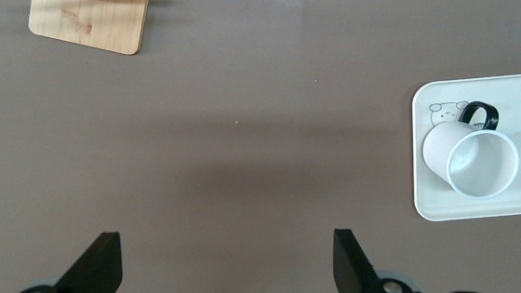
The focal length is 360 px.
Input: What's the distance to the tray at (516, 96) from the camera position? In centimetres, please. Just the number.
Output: 53.6
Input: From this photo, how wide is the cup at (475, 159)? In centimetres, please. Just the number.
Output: 9.4
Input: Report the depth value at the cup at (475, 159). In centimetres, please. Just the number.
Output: 54.6
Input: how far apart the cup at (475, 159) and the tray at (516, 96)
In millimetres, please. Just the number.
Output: 112
